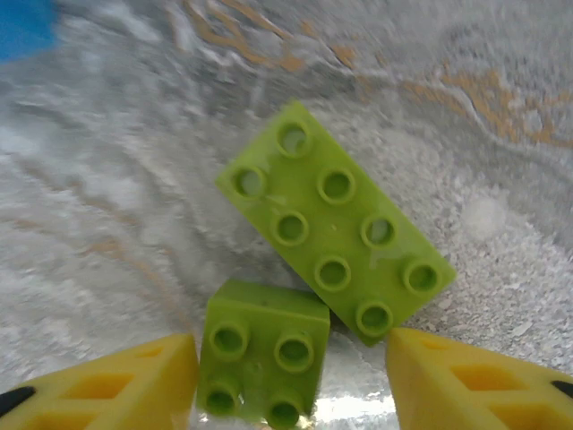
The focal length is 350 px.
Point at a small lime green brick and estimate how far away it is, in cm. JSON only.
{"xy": [259, 357], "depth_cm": 8.7}
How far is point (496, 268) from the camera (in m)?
0.100
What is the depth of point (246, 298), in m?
0.092
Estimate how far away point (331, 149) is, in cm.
9.0
